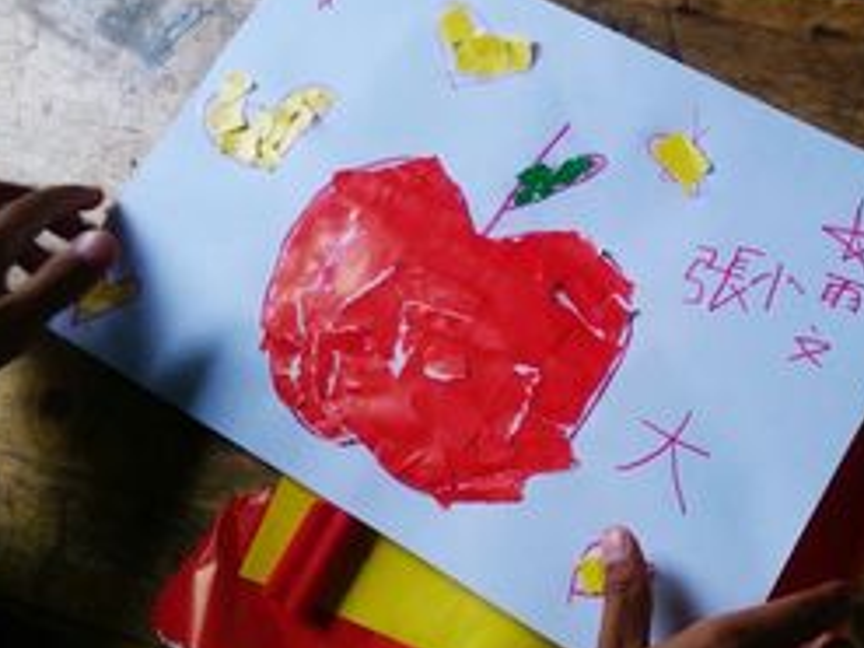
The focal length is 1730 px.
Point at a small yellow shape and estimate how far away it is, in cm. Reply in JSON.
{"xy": [260, 124], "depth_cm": 76.2}
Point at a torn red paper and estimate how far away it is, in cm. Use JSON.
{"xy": [438, 334], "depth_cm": 71.8}
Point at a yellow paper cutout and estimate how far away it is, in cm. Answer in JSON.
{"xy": [421, 607], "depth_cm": 69.3}
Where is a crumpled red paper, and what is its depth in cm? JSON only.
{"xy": [281, 639], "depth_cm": 69.6}
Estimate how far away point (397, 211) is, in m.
0.738
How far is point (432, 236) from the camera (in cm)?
73.1
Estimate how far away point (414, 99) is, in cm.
75.4
